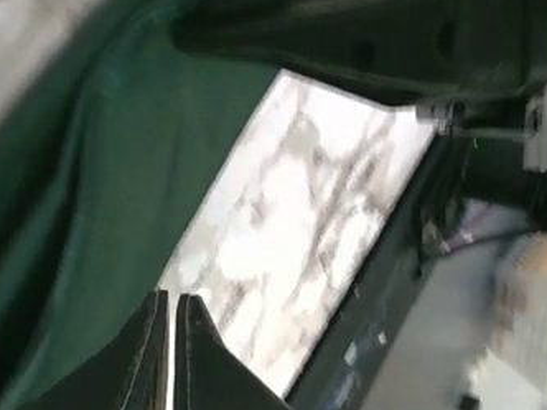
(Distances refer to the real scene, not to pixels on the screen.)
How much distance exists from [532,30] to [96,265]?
0.448ft

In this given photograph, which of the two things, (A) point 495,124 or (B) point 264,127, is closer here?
(A) point 495,124

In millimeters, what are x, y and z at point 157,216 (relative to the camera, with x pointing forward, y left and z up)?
(224, 41, -4)

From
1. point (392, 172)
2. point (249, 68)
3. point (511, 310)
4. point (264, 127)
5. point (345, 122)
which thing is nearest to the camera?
point (249, 68)

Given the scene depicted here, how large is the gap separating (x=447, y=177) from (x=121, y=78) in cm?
41.1

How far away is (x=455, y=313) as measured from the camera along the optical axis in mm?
769

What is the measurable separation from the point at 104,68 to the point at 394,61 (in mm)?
85

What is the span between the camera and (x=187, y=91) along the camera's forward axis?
0.222m

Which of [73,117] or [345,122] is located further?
[345,122]

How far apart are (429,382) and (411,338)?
147 millimetres

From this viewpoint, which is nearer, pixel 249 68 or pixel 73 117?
pixel 73 117

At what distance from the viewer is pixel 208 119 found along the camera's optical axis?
0.772ft

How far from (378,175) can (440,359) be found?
1.305 feet

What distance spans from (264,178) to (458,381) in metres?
0.694

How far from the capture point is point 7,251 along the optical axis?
0.169 metres

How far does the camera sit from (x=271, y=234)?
0.329 m

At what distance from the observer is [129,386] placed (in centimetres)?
8.8

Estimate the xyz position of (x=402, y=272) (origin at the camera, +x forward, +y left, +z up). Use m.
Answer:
(0.543, -0.105, -0.056)

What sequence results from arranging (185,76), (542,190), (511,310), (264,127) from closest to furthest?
(185,76) < (264,127) < (542,190) < (511,310)

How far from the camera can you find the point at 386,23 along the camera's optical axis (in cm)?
15.7

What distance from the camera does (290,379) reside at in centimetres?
40.1

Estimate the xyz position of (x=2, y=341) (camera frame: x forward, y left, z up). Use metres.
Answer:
(0.171, 0.075, -0.038)

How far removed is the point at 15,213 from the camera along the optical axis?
17.5 centimetres
